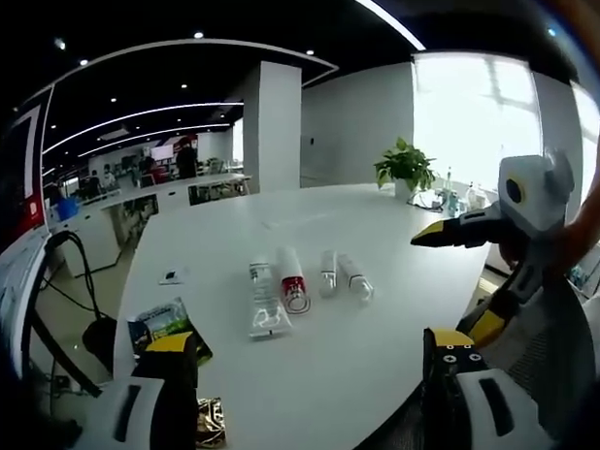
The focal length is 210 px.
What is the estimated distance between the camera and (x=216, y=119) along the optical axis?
531.2 centimetres

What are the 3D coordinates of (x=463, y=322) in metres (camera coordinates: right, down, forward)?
(0.257, 0.148, 0.217)

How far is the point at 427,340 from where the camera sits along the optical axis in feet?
0.265

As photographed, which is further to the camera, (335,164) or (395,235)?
(335,164)

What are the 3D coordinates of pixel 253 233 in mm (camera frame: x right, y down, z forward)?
(-135, 23, 591)

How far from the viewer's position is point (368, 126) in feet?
8.652

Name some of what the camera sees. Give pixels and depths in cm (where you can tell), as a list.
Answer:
- white table [394, 276]: 36.3 cm
- red band [292, 282]
- clear tube [263, 304]

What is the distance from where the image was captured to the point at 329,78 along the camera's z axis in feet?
9.640

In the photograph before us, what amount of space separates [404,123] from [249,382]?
2910 mm

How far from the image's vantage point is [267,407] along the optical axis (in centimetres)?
14.0

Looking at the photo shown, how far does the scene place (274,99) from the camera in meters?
2.467

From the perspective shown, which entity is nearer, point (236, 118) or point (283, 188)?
point (283, 188)

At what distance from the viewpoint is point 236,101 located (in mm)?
4020

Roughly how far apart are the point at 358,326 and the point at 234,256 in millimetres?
315

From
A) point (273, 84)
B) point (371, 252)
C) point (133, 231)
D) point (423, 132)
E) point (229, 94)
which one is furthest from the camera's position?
point (229, 94)

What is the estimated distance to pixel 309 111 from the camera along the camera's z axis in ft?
11.334

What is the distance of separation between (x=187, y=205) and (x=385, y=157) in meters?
2.111

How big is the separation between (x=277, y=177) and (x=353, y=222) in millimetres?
2384
